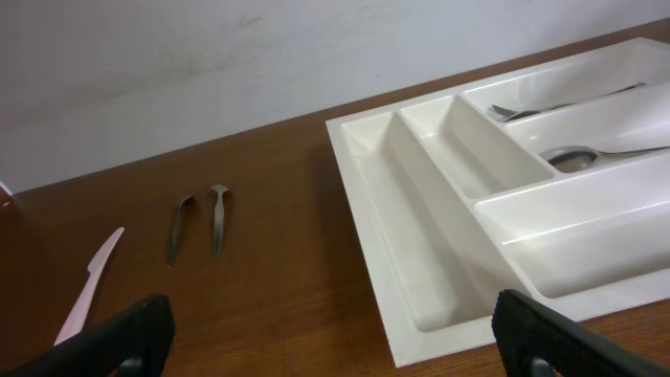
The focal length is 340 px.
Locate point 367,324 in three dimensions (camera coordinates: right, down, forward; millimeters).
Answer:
(25, 105, 265)

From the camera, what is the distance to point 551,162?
0.354 meters

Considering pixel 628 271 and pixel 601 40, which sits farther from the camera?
pixel 601 40

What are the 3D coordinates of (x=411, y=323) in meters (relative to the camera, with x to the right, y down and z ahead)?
(0.046, 0.082, 0.208)

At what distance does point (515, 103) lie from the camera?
1.501 feet

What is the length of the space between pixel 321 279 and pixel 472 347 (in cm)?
14.9

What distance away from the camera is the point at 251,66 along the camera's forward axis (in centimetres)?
56.2

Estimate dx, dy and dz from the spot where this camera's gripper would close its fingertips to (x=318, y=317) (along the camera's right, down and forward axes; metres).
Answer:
(-0.013, 0.072, 0.184)

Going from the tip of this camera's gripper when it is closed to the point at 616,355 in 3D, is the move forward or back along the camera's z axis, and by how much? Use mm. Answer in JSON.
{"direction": "back", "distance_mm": 36}

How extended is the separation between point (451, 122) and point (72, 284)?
495mm

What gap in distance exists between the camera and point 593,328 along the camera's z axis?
0.739 ft

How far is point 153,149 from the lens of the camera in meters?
0.619

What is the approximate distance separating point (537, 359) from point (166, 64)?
0.613m

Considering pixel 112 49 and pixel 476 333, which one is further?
pixel 112 49

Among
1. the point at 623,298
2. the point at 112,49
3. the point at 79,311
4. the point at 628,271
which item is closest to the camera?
the point at 623,298

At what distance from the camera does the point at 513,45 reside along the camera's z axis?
0.604 meters

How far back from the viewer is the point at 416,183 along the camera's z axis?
378 millimetres

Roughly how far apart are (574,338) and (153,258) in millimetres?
413

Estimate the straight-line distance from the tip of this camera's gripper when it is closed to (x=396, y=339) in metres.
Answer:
0.125

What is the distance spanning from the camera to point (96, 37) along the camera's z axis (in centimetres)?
51.1

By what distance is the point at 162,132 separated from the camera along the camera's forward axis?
604mm

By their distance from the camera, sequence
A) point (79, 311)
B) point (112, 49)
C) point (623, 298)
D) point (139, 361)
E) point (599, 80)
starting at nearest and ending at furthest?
point (139, 361) → point (623, 298) → point (79, 311) → point (599, 80) → point (112, 49)

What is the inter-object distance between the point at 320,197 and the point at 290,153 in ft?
0.431

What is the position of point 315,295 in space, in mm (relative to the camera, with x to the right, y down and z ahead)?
(-18, 93, 297)

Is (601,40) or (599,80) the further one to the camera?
(601,40)

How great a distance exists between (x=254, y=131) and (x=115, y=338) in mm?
561

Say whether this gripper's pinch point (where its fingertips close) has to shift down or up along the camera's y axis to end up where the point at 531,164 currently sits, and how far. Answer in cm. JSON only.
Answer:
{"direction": "up", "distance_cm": 5.6}
